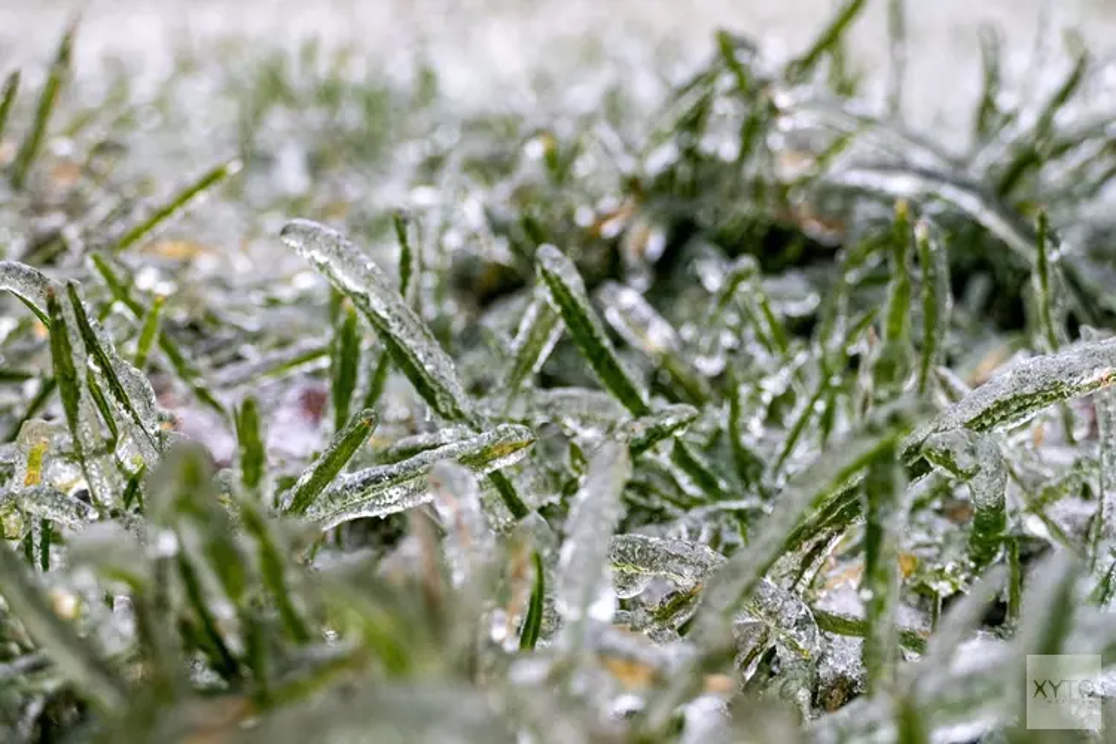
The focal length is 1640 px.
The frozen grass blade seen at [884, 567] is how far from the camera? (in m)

Estimated at 0.215 m.

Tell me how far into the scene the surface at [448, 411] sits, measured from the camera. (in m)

Estimated at 0.294 m.

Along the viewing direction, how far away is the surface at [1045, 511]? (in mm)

Somewhere near 294 mm.

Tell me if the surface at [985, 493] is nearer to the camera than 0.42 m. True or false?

true

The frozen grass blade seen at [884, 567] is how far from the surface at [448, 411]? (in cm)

Looks like 10.3 cm.

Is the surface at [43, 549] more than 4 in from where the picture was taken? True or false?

true

